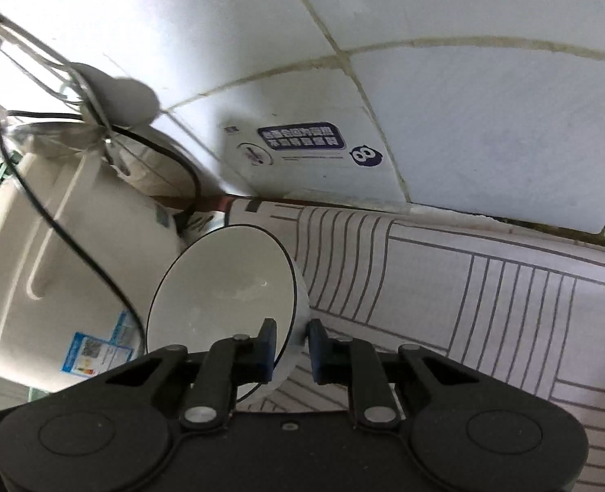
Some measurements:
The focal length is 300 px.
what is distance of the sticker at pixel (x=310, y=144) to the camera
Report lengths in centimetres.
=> Close to 18.9 cm.
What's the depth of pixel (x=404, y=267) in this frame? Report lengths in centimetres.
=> Roughly 18.3 cm.
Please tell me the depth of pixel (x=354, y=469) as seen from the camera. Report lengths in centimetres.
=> The depth is 4.1 cm.
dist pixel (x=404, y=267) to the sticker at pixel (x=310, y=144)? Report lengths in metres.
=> I get 0.098 m.
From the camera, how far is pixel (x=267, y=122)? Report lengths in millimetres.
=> Depth: 183 mm.
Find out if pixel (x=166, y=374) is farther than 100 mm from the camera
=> No
